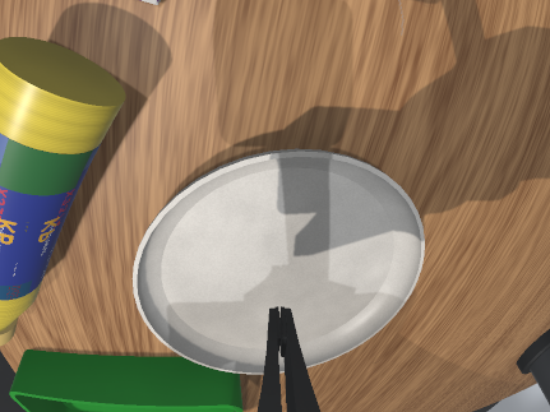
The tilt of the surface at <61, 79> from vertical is 0°.
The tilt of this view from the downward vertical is 32°.
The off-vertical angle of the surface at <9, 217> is 68°.
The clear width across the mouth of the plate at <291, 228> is 13.1 cm.
